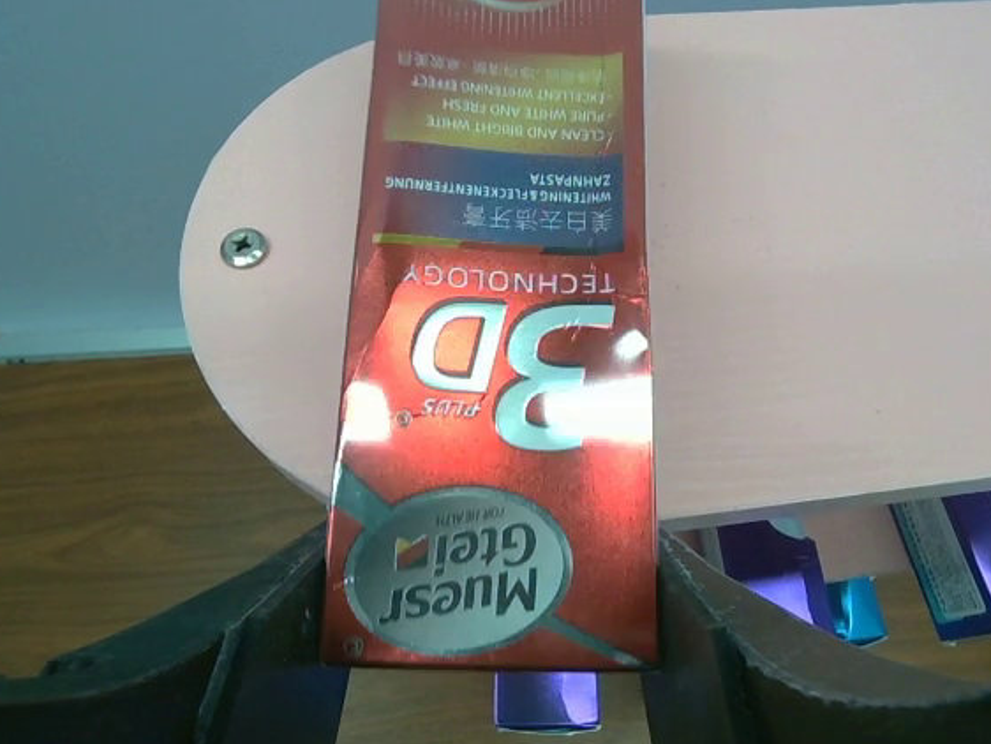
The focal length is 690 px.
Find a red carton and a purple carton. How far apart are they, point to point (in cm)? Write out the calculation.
Red carton: pixel (494, 543), depth ≈ 11.7 cm
Purple carton: pixel (988, 561), depth ≈ 28.9 cm
Difference in the image plane ≈ 20.3 cm
Depth difference = 28.9 − 11.7 = 17.2 cm
Distance = √(difference in the image plane² + depth difference²) = √(20.3² + 17.2²) = 26.6 cm
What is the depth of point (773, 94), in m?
0.225
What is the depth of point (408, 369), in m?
0.125
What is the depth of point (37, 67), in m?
0.362
